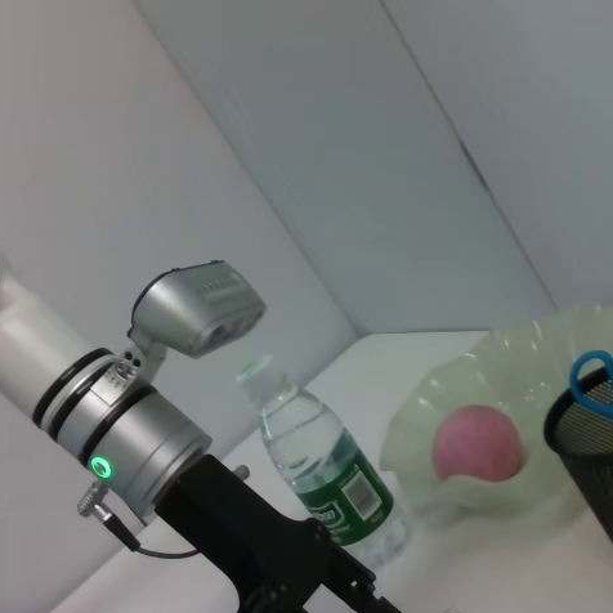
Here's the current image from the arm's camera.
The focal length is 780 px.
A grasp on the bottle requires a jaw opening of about 5.8 cm.
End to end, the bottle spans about 17.9 cm.
